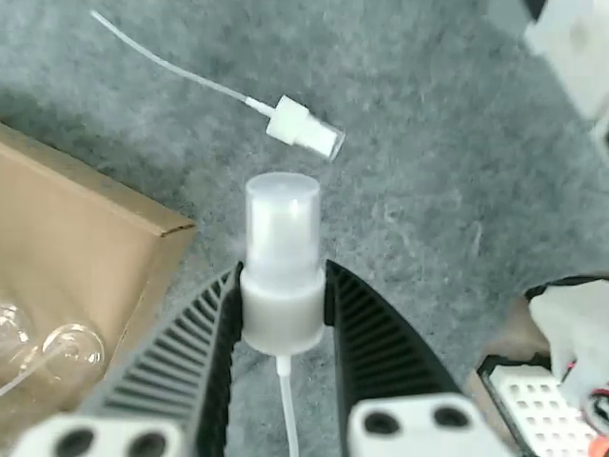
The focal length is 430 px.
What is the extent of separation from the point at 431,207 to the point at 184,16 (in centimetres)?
18.0

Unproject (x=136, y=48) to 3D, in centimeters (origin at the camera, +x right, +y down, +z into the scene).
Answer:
(-9.1, -10.2, 24.8)

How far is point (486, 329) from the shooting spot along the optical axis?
0.875ft

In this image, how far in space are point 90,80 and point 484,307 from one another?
0.27 m

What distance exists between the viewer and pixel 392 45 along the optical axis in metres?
0.24

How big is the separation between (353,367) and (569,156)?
0.748ft

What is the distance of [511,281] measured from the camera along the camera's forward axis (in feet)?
0.86

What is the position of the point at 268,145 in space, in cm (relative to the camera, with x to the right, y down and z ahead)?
(-1.6, -4.8, 25.6)

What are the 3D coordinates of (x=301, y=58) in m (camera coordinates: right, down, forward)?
(0.003, -0.096, 0.247)

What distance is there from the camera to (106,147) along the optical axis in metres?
0.26

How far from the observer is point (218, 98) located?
0.830 ft

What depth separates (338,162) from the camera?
25.7cm

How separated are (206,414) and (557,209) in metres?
0.25

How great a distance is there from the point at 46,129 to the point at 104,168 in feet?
0.13

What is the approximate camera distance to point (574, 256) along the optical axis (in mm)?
261

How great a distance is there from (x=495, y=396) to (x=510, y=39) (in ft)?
0.67

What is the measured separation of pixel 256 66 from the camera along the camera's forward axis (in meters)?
0.25

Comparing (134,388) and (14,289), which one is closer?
(134,388)

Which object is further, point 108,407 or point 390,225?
point 390,225

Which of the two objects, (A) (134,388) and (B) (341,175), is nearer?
(A) (134,388)

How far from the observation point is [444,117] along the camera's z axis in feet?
0.83
